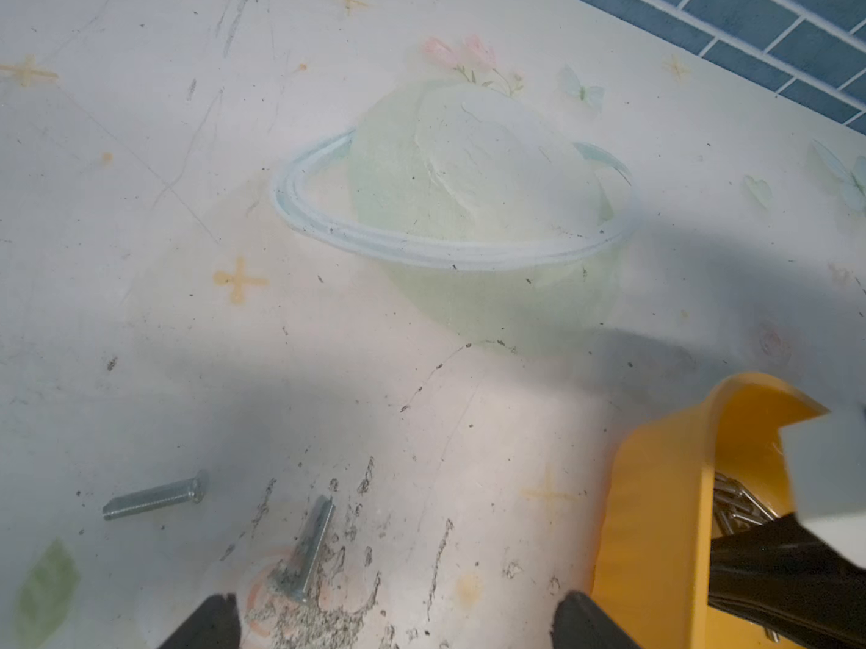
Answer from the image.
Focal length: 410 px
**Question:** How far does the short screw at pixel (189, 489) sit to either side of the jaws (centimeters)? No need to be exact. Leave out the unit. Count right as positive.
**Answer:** -8

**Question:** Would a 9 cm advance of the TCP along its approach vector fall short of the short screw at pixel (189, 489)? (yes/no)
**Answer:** No

